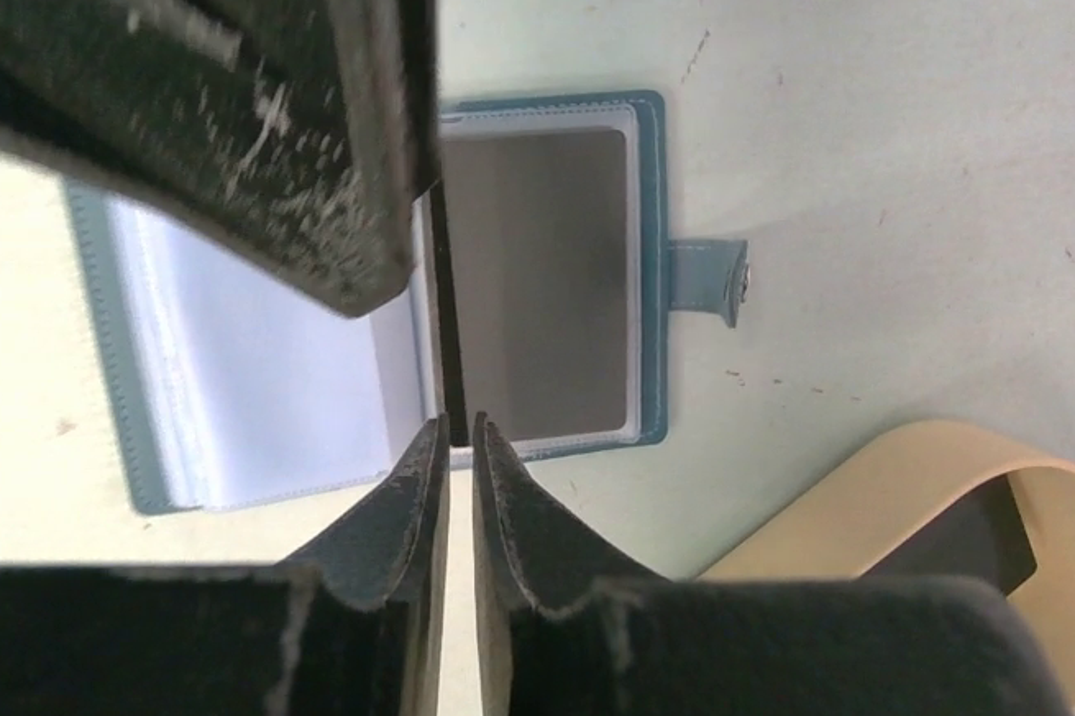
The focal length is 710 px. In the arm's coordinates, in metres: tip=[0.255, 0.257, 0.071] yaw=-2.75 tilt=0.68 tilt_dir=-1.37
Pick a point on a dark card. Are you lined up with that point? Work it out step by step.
Dark card: pixel (980, 542)
Where the gripper would land if lowered vertically: (431, 372)
Offset right in the image ≈ 0.177 m
Offset up in the image ≈ -0.060 m
Image right, in the arm's axes = (cos(yaw), sin(yaw)) = (cos(-2.75), sin(-2.75)) = (-0.924, -0.382)
Image up, in the arm's axes = (-sin(yaw), cos(yaw)) = (0.382, -0.924)
Move = offset right * image right + offset up * image up = 0.177 * (-0.924, -0.382) + (-0.060) * (0.382, -0.924) = (-0.186, -0.012) m
Target = tip + move = (0.255, 0.257) + (-0.186, -0.012) = (0.069, 0.245) m
Distance to move = sqrt((-0.186)^2 + (-0.012)^2) = 0.186 m
Lined up (within 0.02 m)? 0.186 >= 0.02, so no
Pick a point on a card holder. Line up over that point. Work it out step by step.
Card holder: pixel (258, 353)
Where the gripper would land if lowered vertically: (431, 372)
Offset right in the image ≈ -0.047 m
Offset up in the image ≈ 0.006 m
Image right, in the arm's axes = (cos(yaw), sin(yaw)) = (cos(-2.75), sin(-2.75)) = (-0.924, -0.382)
Image up, in the arm's axes = (-sin(yaw), cos(yaw)) = (0.382, -0.924)
Move = offset right * image right + offset up * image up = -0.047 * (-0.924, -0.382) + 0.006 * (0.382, -0.924) = (0.046, 0.012) m
Target = tip + move = (0.255, 0.257) + (0.046, 0.012) = (0.301, 0.269) m
Distance to move = sqrt(0.046^2 + 0.012^2) = 0.048 m
Lined up before the move (within 0.02 m)? 0.048 >= 0.02, so no
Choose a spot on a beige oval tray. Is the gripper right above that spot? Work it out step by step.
Beige oval tray: pixel (832, 501)
Where the gripper would land if lowered vertically: (431, 372)
Offset right in the image ≈ 0.121 m
Offset up in the image ≈ -0.041 m
Image right, in the arm's axes = (cos(yaw), sin(yaw)) = (cos(-2.75), sin(-2.75)) = (-0.924, -0.382)
Image up, in the arm's axes = (-sin(yaw), cos(yaw)) = (0.382, -0.924)
Move = offset right * image right + offset up * image up = 0.121 * (-0.924, -0.382) + (-0.041) * (0.382, -0.924) = (-0.127, -0.008) m
Target = tip + move = (0.255, 0.257) + (-0.127, -0.008) = (0.128, 0.249) m
Distance to move = sqrt((-0.127)^2 + (-0.008)^2) = 0.127 m
Lined up (within 0.02 m)? 0.127 >= 0.02, so no
